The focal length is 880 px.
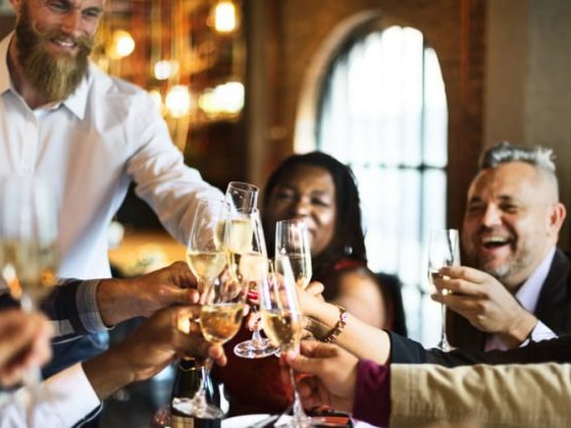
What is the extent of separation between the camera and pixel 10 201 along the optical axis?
1379 millimetres

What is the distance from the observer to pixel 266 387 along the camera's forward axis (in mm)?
2448

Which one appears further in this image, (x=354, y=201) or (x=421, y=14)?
(x=421, y=14)

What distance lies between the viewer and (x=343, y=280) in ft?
9.19

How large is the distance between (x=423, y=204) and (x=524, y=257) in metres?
2.64

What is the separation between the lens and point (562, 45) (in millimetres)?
4077

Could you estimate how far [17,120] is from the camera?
8.89 feet

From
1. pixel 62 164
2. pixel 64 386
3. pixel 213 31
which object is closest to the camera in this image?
pixel 64 386

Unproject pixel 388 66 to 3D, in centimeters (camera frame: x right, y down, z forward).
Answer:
(69, -98, 583)

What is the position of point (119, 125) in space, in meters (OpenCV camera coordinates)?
(-0.53, -0.28, 2.82)

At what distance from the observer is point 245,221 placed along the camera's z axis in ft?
6.62

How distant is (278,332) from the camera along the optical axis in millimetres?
1685

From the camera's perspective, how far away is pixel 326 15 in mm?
6184

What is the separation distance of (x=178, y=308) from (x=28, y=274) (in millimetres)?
302

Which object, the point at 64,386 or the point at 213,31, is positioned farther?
the point at 213,31

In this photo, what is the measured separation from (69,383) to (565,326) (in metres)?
1.72

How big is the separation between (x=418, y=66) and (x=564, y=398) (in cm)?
424

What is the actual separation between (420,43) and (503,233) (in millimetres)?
2804

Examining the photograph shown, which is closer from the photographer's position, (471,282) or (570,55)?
(471,282)

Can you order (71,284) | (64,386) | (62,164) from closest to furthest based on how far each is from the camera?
(64,386) → (71,284) → (62,164)

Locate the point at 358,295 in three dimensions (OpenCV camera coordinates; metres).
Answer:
(0.23, 0.26, 2.77)

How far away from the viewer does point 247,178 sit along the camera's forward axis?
743 centimetres

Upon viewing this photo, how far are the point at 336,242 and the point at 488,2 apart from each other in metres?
1.95
